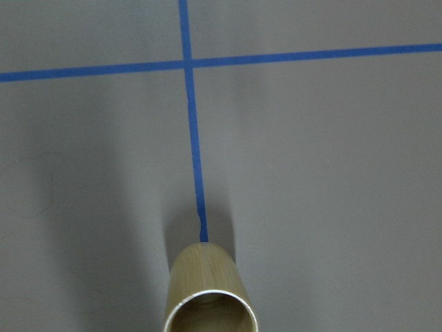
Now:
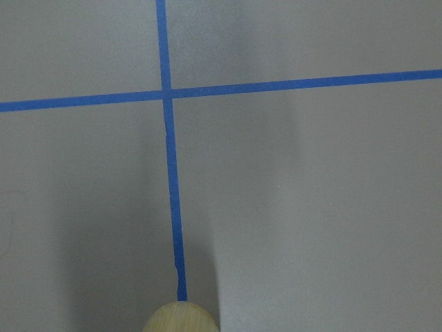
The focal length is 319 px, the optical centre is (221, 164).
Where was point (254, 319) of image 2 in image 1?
[263, 255]
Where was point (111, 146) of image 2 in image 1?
[139, 111]
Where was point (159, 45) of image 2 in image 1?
[179, 17]
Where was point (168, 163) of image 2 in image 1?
[190, 127]
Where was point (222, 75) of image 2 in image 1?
[237, 47]
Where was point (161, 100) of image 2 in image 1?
[183, 69]
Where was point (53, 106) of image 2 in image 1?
[84, 74]
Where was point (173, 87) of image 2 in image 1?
[193, 57]
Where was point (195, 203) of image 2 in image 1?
[214, 161]
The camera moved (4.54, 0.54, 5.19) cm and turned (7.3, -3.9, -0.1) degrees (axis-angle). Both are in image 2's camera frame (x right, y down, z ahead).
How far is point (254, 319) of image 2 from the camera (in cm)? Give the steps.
Same point in image 1: (263, 255)
Lens distortion: small
Corrected for the turn = (263, 255) rotated by (-7.3, 3.9, 0.1) degrees = (288, 302)
Disparity in x = 288 − 254 = 34 px
Pixels from centre = 288 − 221 = 67 px
Depth = (focal length × move right − pixels from centre × move ahead) ÷ disparity = (319 × 4.54 − 67 × 5.19) ÷ 34 = (1448.26 − 347.73) ÷ 34 = 1100.53 ÷ 34 = 32.4 cm
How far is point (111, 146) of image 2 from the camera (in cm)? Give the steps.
Same point in image 1: (139, 111)
Lens distortion: small
Corrected for the turn = (139, 111) rotated by (-7.3, 3.9, 0.1) degrees = (163, 152)
Disparity in x = 163 − 111 = 52 px
Pixels from centre = 163 − 221 = -58 px
Depth = (focal length × move right − pixels from centre × move ahead) ÷ disparity = (319 × 4.54 − (-58) × 5.19) ÷ 52 = (1448.26 − (-301.02)) ÷ 52 = 1749.28 ÷ 52 = 33.6 cm
